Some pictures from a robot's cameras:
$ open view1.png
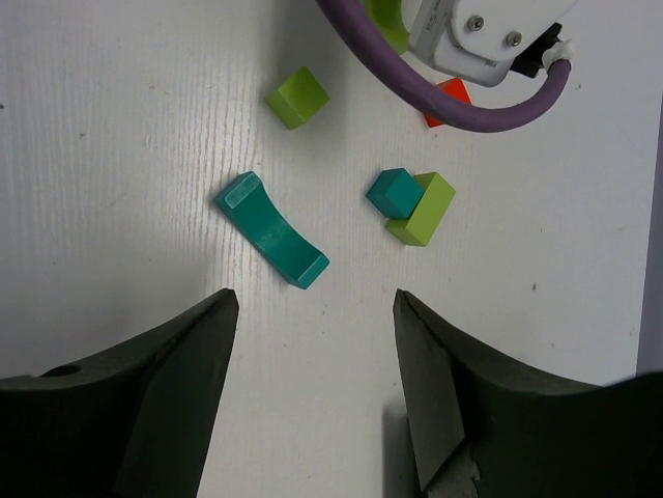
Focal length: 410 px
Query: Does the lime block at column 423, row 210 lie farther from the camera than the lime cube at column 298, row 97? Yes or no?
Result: yes
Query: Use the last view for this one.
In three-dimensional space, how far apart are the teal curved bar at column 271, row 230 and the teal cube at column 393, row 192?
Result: 88 mm
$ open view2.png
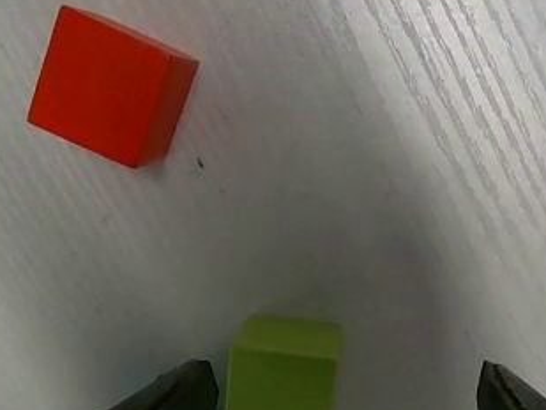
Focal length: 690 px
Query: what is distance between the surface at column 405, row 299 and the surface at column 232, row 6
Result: 82 mm
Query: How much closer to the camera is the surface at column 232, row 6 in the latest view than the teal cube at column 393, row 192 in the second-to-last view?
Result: 106 mm
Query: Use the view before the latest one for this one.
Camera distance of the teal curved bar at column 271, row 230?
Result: 252 mm
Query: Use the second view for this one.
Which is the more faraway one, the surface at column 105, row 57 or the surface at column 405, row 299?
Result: the surface at column 405, row 299
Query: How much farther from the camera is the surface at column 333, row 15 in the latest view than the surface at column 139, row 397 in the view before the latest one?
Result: 91 mm
